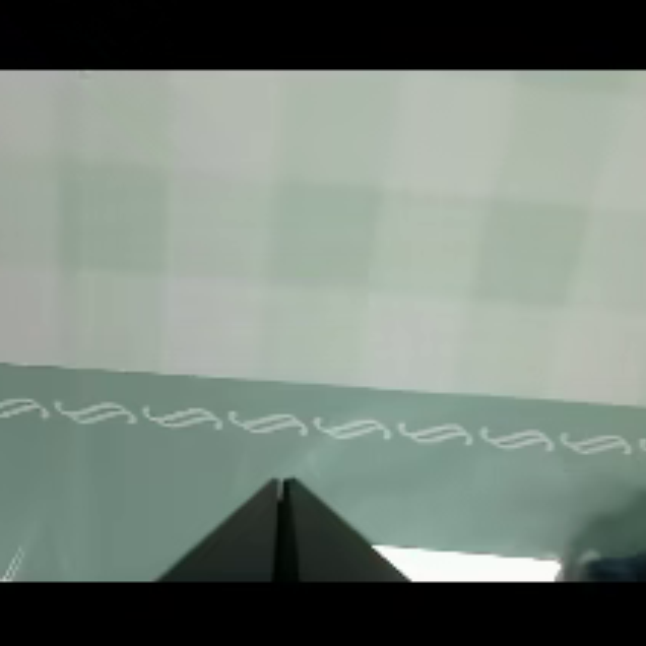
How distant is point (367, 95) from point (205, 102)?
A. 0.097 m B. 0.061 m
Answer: B
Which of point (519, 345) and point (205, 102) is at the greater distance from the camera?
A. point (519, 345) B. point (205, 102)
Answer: A
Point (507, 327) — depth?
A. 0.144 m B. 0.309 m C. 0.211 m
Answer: B
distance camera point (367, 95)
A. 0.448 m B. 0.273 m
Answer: B
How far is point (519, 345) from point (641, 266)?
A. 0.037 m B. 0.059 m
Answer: B
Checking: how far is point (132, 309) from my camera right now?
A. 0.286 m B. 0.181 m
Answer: A
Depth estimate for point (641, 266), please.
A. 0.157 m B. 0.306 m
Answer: B
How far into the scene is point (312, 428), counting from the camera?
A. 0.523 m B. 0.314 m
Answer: B
